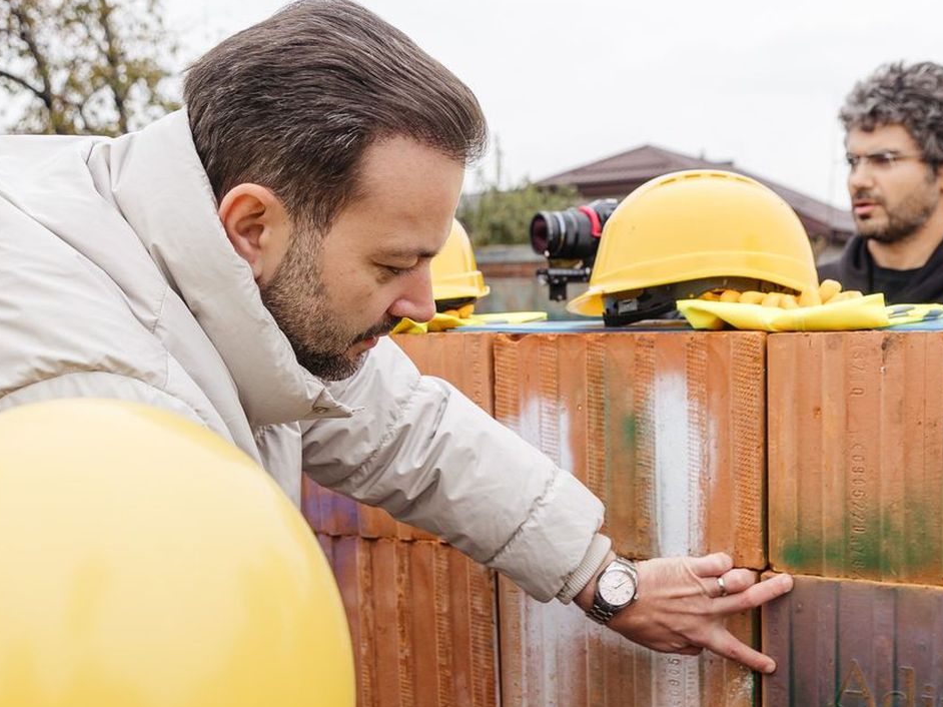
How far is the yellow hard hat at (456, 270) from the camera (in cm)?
331.6
